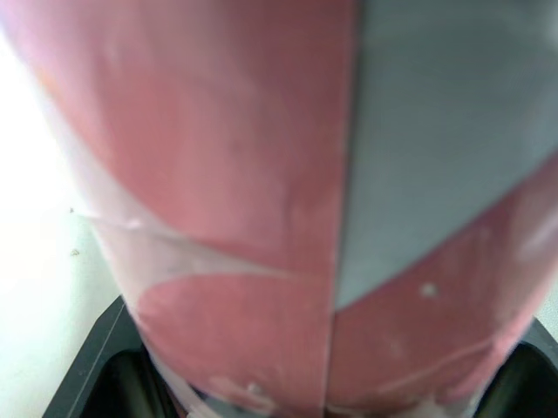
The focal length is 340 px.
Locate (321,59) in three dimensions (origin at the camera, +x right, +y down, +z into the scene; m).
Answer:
(0.006, -0.024, 0.053)

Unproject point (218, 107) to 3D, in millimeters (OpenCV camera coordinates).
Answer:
(-10, -16, 53)

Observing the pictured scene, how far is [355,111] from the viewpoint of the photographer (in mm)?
55

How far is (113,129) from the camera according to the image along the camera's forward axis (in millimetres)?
60

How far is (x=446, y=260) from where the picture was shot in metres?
0.062

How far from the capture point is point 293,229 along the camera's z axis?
0.180ft

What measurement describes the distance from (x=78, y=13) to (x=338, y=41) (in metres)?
0.047

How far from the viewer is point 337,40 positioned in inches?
2.13

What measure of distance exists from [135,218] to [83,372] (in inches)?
1.14

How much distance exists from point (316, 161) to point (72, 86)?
5.3 centimetres

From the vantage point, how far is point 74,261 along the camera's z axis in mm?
128

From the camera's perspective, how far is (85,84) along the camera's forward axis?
2.52 inches

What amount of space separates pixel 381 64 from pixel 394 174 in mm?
18

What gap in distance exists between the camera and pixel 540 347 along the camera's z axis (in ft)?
0.210

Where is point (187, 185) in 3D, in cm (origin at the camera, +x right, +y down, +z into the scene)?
(-1.5, -0.4, 5.6)

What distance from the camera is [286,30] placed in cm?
5.2
